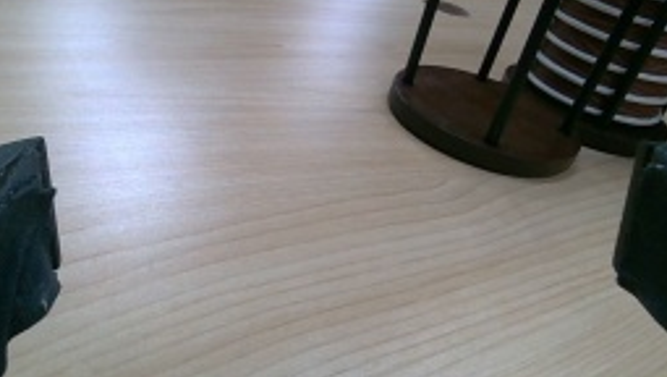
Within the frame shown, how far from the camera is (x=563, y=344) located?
202 millimetres

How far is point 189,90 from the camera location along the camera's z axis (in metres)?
0.280

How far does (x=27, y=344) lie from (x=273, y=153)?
5.31 inches

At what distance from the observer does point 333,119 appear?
297mm

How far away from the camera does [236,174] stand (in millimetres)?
231

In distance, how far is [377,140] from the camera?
0.290 meters

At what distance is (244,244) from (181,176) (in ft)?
0.143

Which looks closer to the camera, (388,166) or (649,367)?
(649,367)

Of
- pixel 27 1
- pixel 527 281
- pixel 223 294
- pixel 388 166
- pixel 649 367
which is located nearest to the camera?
pixel 223 294

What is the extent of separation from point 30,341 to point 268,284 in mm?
72

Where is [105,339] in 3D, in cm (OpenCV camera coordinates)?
(-6.2, 4.1, 15.1)

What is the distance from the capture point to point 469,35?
1.653 ft

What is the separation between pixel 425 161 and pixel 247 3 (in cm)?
21.6

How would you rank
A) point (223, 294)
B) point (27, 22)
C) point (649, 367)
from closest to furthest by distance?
1. point (223, 294)
2. point (649, 367)
3. point (27, 22)

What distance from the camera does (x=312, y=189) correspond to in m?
0.237

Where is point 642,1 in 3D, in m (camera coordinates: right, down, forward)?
(0.152, -0.093, 0.290)

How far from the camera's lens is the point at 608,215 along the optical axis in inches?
11.34

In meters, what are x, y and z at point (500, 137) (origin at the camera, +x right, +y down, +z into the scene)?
(0.085, -0.027, 0.301)

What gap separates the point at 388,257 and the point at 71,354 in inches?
4.46

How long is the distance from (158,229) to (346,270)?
6.7 centimetres

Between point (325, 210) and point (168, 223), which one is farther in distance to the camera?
point (325, 210)

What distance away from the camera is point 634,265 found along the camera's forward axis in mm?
94
